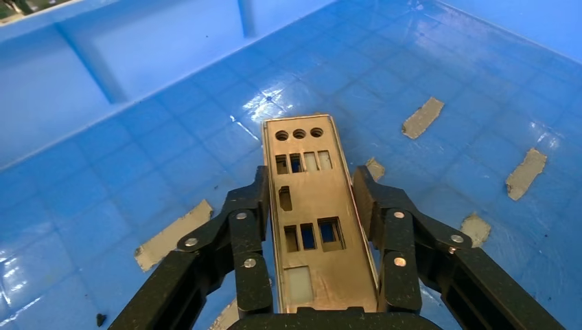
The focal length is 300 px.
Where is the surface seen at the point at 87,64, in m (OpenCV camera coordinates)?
(-0.143, -0.073, 0.207)

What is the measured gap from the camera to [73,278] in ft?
0.554

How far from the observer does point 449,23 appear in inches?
11.66

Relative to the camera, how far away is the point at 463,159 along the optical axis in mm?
205

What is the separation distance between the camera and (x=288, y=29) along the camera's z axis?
300 mm

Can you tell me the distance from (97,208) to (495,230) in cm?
24.8

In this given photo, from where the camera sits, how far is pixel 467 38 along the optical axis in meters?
0.280

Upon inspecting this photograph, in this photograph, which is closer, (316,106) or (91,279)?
(91,279)

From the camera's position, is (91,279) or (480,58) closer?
(91,279)

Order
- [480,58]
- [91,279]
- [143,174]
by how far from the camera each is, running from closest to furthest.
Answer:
[91,279] < [143,174] < [480,58]

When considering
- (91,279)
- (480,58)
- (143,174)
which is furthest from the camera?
(480,58)

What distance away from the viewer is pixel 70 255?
0.176m

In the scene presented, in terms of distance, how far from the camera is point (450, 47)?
0.902 feet

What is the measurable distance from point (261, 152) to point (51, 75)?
0.487 feet

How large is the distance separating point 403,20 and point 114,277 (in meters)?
0.331

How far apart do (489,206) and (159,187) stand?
214 millimetres

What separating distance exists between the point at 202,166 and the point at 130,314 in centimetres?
14.0

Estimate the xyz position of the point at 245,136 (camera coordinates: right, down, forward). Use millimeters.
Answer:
(-35, -24, 224)

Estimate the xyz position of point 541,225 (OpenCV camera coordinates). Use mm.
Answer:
(149, 34, 176)

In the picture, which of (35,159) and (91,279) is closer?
(91,279)

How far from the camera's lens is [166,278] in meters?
0.087

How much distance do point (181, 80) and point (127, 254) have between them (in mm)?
154

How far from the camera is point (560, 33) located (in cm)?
25.6
